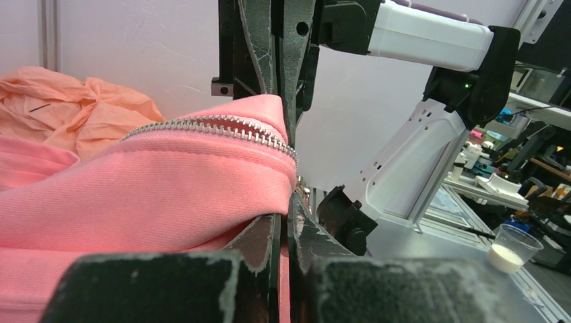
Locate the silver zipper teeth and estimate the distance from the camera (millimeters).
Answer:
[221,128], 115 millimeters

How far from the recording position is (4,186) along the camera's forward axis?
384 mm

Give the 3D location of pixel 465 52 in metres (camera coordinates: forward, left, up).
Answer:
(0.359, -0.219, 0.137)

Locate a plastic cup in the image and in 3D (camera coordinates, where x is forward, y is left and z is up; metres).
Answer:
(514, 245), at (0.678, -0.529, -0.197)

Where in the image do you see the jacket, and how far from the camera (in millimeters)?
(135, 196), 110 millimeters

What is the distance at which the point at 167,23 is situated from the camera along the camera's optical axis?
67.6 centimetres

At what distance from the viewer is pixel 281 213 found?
113 mm

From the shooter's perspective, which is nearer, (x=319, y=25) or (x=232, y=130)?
(x=232, y=130)

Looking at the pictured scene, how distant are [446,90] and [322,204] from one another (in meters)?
0.25

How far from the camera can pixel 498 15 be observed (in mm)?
613

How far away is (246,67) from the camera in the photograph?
182 millimetres

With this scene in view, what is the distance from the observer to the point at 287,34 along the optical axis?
0.17 meters

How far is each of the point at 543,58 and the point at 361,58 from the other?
0.45 meters

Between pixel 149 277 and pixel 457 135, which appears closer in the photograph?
pixel 149 277

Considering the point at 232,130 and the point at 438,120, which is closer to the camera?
the point at 232,130

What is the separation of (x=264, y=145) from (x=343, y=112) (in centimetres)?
63.0

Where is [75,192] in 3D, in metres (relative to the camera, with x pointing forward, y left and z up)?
(0.111, 0.083, -0.012)

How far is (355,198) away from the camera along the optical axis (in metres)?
0.44

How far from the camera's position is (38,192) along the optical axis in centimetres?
11.2

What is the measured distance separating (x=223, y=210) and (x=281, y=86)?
8.7 cm
